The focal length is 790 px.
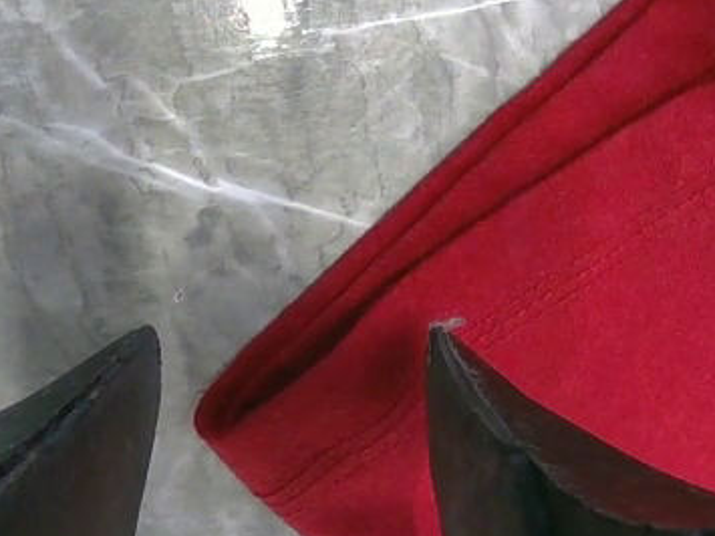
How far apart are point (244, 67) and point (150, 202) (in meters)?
0.030

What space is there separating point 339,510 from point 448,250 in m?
0.060

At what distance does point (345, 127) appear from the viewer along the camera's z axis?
150 mm

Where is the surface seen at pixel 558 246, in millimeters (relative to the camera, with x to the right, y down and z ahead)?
(41, -4, 164)

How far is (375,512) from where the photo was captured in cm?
17.2

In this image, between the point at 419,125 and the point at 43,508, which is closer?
the point at 43,508

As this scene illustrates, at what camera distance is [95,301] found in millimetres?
145

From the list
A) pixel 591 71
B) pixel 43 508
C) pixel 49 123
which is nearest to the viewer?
pixel 43 508

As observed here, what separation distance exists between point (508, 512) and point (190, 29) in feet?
0.318

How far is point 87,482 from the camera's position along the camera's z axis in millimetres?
103

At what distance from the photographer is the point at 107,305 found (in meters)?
0.146

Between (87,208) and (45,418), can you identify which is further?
(87,208)

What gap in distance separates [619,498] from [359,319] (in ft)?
0.287

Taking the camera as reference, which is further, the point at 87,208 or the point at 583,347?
the point at 583,347

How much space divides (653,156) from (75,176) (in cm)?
11.3

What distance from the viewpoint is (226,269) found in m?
0.151

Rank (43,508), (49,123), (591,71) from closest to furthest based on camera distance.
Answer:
(43,508) → (49,123) → (591,71)

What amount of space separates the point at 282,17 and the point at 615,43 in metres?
0.066

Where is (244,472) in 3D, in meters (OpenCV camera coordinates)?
(-0.023, 0.041, 0.161)

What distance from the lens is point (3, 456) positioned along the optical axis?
8.5 centimetres

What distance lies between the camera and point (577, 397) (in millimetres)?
177

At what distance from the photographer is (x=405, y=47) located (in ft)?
0.488

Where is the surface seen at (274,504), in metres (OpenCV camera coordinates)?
(-0.017, 0.049, 0.164)
